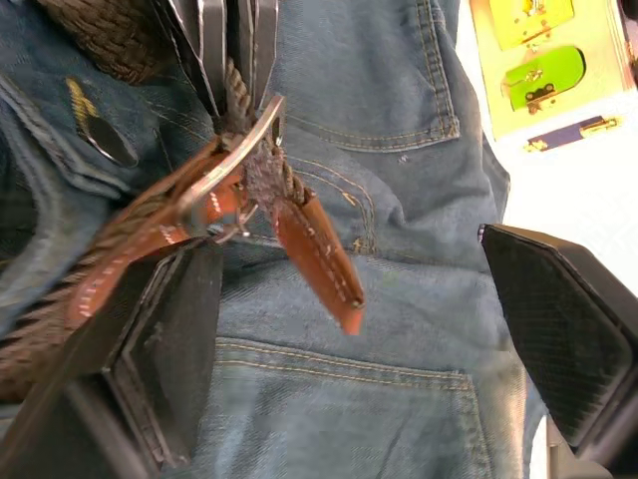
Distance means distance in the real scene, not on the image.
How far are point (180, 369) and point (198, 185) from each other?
52 mm

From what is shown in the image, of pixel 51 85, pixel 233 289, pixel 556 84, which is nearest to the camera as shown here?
pixel 51 85

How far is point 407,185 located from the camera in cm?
25.0

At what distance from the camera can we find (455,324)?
234 mm

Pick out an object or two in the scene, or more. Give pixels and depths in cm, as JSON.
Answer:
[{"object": "buckle", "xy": [244, 150], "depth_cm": 10.7}]

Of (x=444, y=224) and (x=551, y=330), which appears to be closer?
(x=551, y=330)

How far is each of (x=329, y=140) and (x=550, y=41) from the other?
30.5 centimetres

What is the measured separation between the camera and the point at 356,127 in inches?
9.62

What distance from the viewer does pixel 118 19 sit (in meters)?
0.121

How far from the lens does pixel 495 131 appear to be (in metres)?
0.424

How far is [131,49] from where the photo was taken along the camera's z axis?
0.420ft

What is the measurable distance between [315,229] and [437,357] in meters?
0.150

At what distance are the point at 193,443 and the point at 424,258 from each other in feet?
0.611

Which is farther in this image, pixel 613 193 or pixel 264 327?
pixel 613 193

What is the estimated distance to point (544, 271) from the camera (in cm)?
7.5

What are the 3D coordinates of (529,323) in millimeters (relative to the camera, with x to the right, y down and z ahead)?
(44, 18, 81)

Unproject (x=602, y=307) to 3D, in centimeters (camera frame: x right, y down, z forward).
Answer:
(4.6, 1.2, 6.2)

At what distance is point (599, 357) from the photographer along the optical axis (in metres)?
0.062
